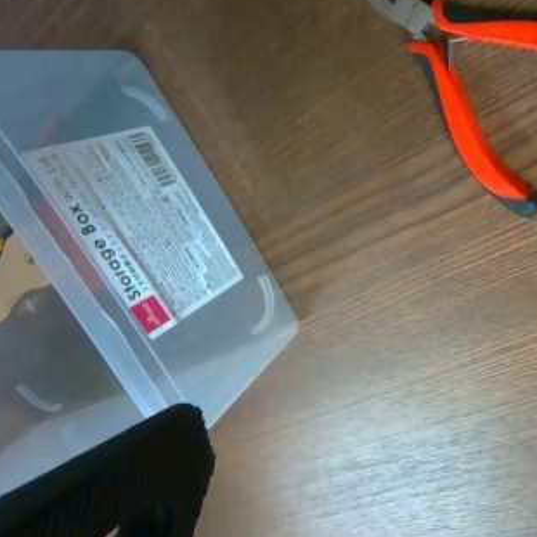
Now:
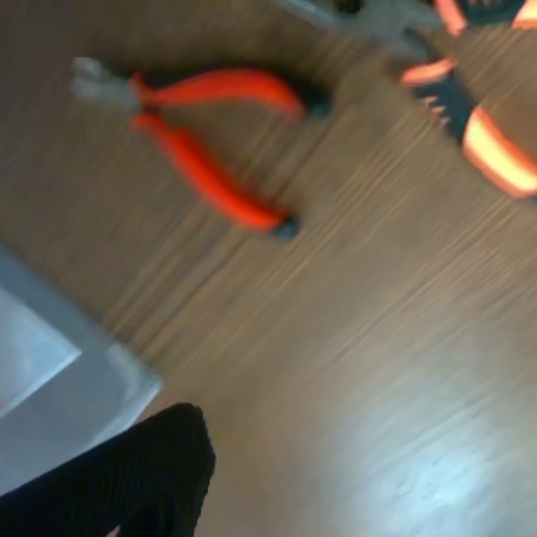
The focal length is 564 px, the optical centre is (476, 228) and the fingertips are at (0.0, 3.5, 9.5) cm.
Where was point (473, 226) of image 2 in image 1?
out of view
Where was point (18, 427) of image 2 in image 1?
[182, 339]
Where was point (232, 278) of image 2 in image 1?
[432, 236]
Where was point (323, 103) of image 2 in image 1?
out of view
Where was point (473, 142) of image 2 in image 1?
out of view
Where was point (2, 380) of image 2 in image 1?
[179, 285]
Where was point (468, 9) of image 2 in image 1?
out of view
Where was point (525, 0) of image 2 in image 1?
out of view
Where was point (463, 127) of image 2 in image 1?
out of view
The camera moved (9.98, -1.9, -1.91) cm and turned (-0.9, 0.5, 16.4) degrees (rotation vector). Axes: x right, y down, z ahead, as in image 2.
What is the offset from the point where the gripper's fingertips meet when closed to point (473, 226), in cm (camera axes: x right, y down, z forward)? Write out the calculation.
Match in image 1: out of view, so can't triangulate
Depth by eye ≈ 24.1 cm
Right of the camera = (x - centre x) × depth / focal length = (473 - 476) × 24.1 / 564 = -0.1 cm
Down from the camera = (y - centre y) × depth / focal length = (226 - 228) × 24.1 / 564 = -0.1 cm
Offset = (right, down, depth) - fingertips = (-0.1, -0.1, 24.1) - (0.0, 3.5, 9.5) = (-0.1, -3.6, 14.6) cm
Would closing now pinch that exact spot? no
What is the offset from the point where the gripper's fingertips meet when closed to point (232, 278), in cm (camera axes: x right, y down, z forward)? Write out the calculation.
Match in image 1: (432, 236)
Lens distortion: small
Corrected for the turn = (432, 236) rotated by (0.9, -0.5, -16.4) degrees = (430, 240)
Disparity in x = 430 - 232 = 198 px
Pixels from centre = 430 - 476 = -46 px
Depth = (focal length × move right - pixels from centre × move ahead) / disparity = (564 × 9.98 - (-46) × (-1.91)) / 198 = (5628.72 - 87.86) / 198 = 5540.86 / 198 = 28.0 cm
Right of the camera = (x - centre x) × depth / focal length = (232 - 476) × 28.0 / 564 = -12.1 cm
Down from the camera = (y - centre y) × depth / focal length = (278 - 228) × 28.0 / 564 = 2.5 cm
Offset = (right, down, depth) - fingertips = (-12.1, 2.5, 28.0) - (0.0, 3.5, 9.5) = (-12.1, -1.0, 18.5) cm
Would closing now pinch that exact spot? no
